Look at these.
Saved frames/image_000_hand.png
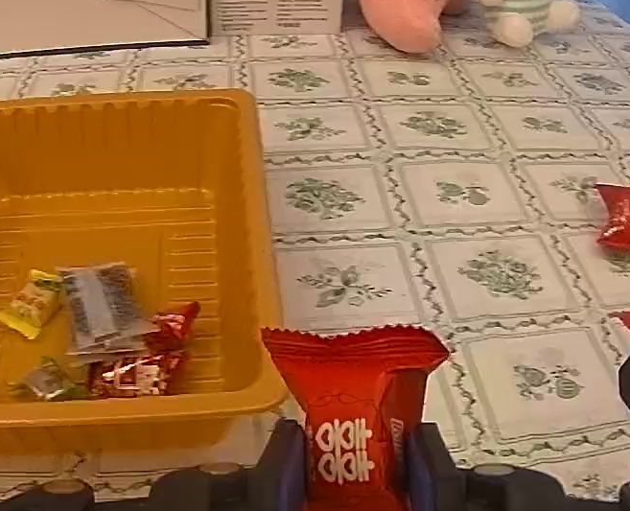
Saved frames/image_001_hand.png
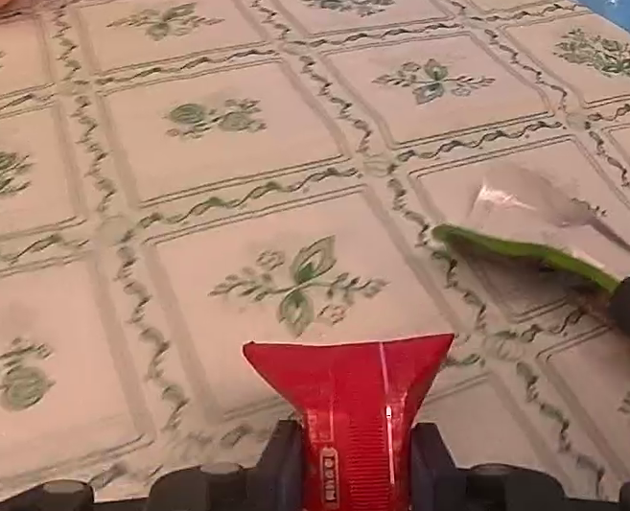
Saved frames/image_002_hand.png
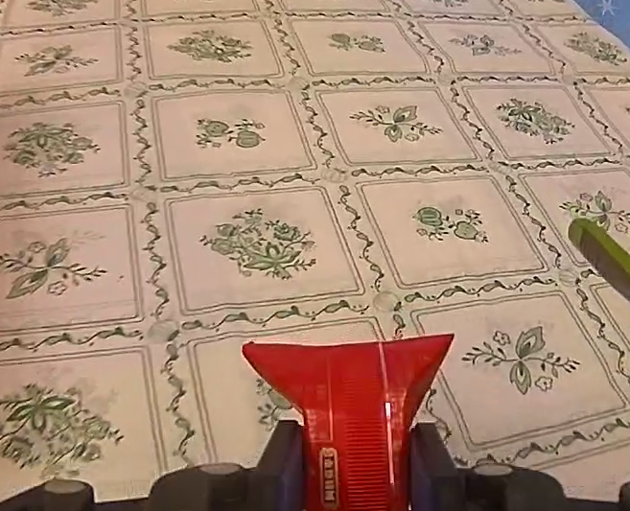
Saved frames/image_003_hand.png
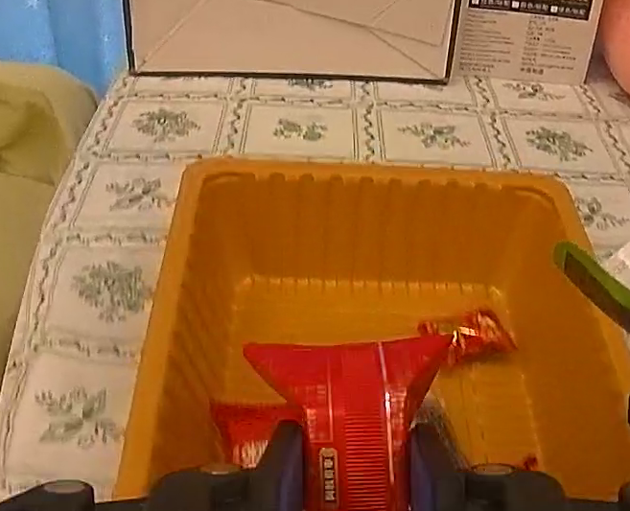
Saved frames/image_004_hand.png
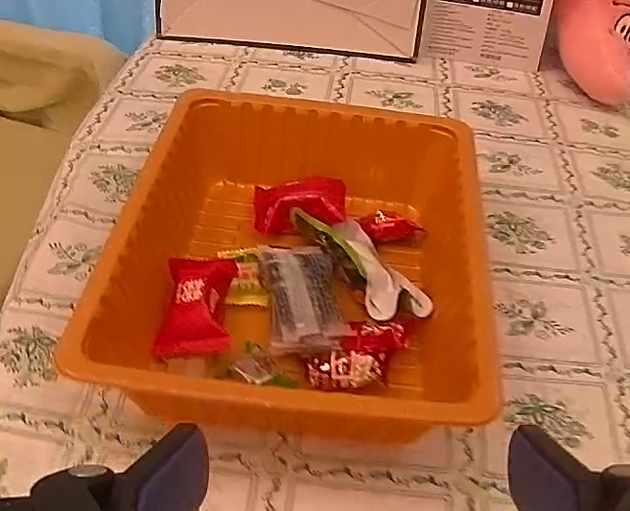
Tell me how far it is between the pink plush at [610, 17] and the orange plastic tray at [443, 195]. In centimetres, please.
36.2 centimeters
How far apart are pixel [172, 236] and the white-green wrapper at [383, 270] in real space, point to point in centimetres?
14.0 centimeters
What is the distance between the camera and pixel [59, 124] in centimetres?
120.8 centimeters
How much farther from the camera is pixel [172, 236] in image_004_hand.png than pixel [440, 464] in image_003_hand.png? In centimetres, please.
35.2 centimeters
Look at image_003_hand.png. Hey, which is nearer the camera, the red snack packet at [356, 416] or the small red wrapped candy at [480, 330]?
the red snack packet
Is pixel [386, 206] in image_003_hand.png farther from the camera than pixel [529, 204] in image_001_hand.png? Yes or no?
yes
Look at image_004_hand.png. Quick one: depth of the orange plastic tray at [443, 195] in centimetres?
49.4 centimeters
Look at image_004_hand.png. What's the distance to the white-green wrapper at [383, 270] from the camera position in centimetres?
44.7 centimeters
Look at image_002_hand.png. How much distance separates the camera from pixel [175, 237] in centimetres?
34.1 centimeters
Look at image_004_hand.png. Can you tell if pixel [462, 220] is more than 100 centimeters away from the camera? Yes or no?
no
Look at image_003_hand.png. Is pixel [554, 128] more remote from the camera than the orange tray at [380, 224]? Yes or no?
yes
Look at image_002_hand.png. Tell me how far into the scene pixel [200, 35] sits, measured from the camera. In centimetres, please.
46.6 centimeters
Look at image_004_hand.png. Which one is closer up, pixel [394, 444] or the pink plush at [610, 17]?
pixel [394, 444]
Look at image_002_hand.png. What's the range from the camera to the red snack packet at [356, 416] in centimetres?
14.7 centimeters
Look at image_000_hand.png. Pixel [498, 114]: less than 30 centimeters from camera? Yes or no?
no
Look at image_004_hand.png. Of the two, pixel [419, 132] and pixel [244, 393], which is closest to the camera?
pixel [244, 393]
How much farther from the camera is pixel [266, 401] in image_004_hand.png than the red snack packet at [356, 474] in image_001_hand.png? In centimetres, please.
18.2 centimeters
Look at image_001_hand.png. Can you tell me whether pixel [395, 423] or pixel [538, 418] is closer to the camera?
pixel [395, 423]
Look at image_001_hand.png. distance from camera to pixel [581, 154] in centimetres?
29.1 centimeters
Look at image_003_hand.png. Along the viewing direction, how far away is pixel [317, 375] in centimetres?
15.6 centimeters
